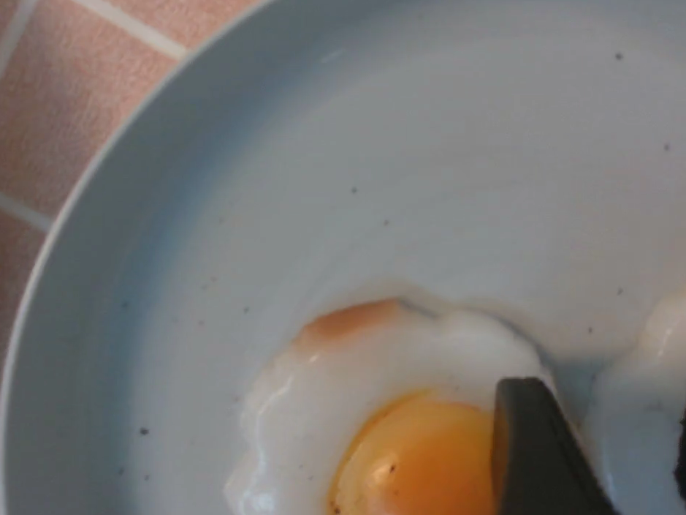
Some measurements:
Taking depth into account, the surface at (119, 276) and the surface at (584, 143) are 95 millimetres apart.
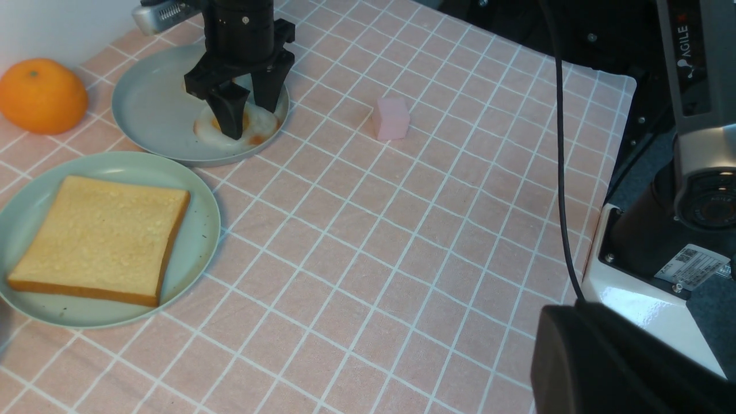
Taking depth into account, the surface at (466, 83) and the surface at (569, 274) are 324 millimetres apart.
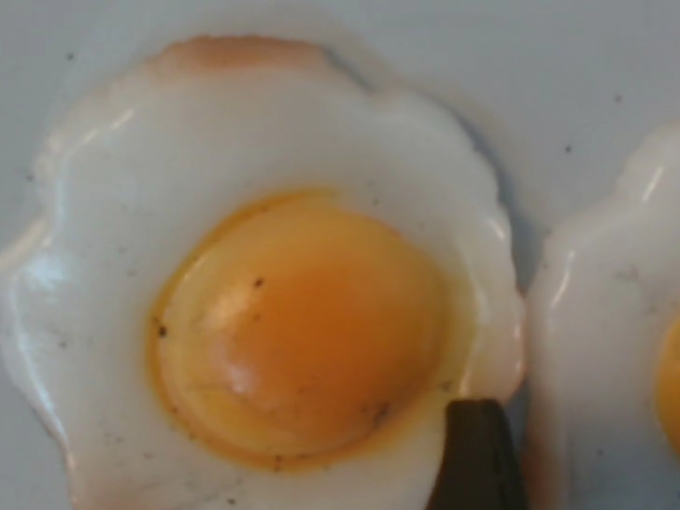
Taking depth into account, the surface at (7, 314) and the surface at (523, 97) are 73 millimetres apart.
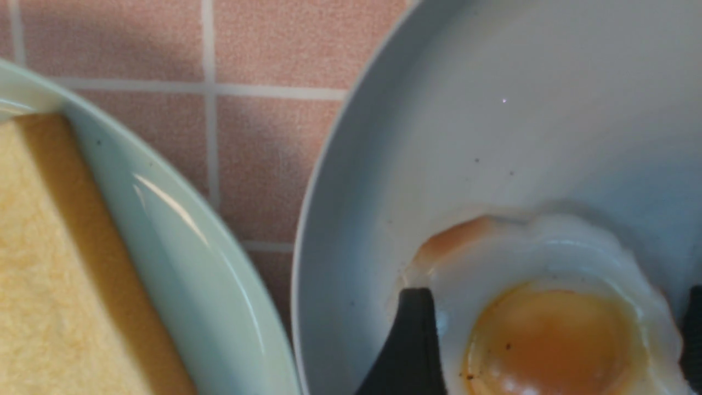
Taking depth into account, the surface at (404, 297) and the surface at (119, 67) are 93 millimetres apart.
